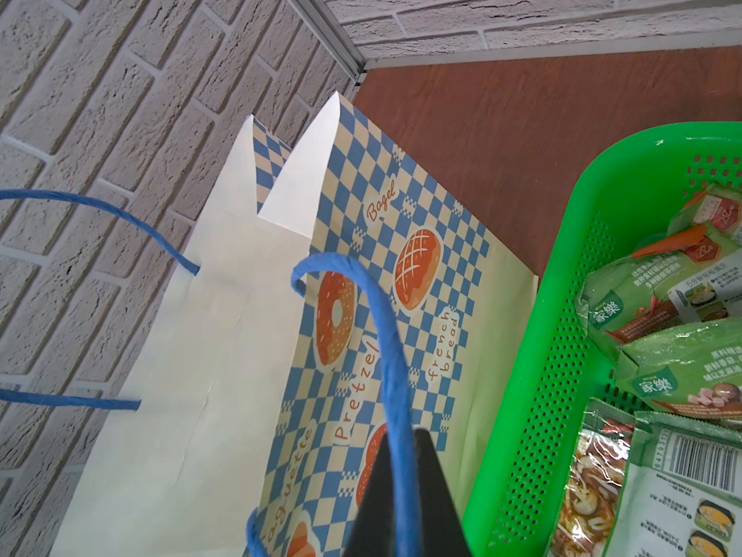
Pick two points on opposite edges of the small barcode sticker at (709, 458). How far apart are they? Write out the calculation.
Actual size ≈ 2.5 cm
Opposite edges: (701, 482), (715, 442)
Size in pixels = √((715 - 701)² + (482 - 442)²) = 42 px
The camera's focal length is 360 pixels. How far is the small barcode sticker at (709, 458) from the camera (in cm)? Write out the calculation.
Distance from the camera = focal length · actual size / size in pixels = 360 · 2.5 / 42 = 21.4 cm
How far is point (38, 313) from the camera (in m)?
0.459
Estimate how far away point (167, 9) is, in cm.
49.3
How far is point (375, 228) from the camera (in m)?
0.198
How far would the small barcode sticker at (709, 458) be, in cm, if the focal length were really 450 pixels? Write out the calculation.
Distance from the camera = focal length · actual size / size in pixels = 450 · 2.5 / 42 = 26.8 cm
